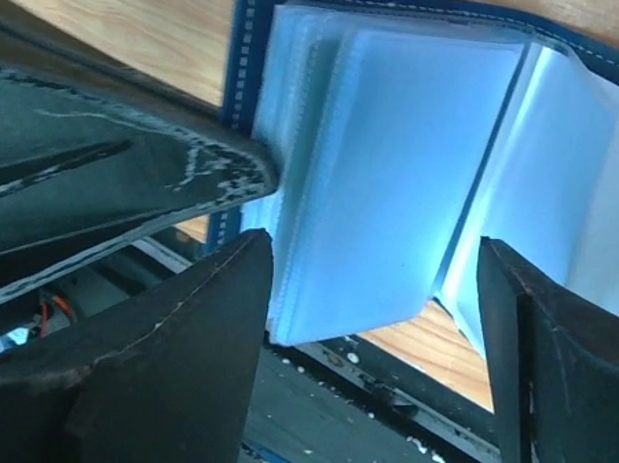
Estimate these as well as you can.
> Within 0.2 in, is the end effector aimed at the loose sleeves at (396, 177)?
A. Yes
B. No
B
> For this image, determine the depth of the loose sleeves at (396, 177).
A. 6 in
B. 24 in
C. 12 in
A
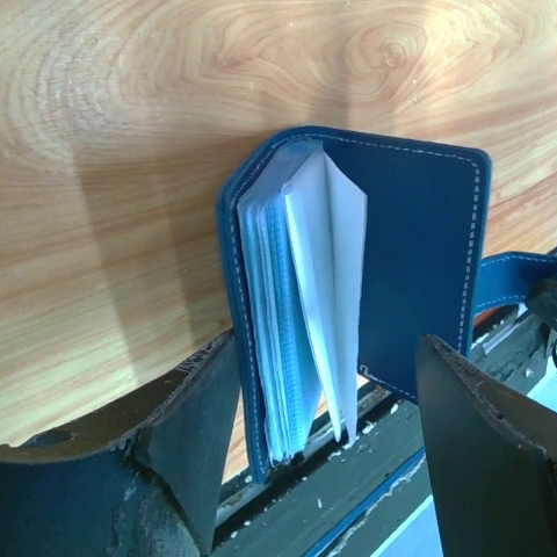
> Within 2 in, is the end effector aimed at the holder at (411, 243)?
A. No
B. Yes
B
> For this image, determine the depth of the holder at (411, 243).
A. 3 in
B. 6 in
C. 1 in
B
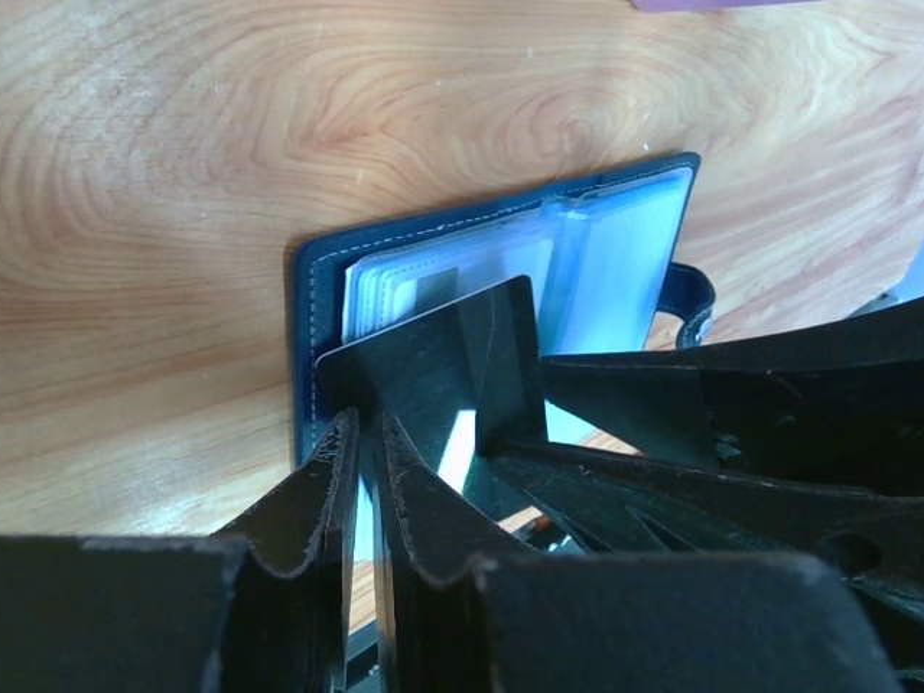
> For this image, determine the depth of the card at (439, 361).
A. 6 in
B. 9 in
A
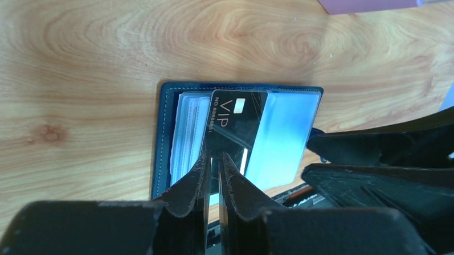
> For this image, determine the depth of the black credit card at (238, 126).
A. 7 in
B. 5 in
A
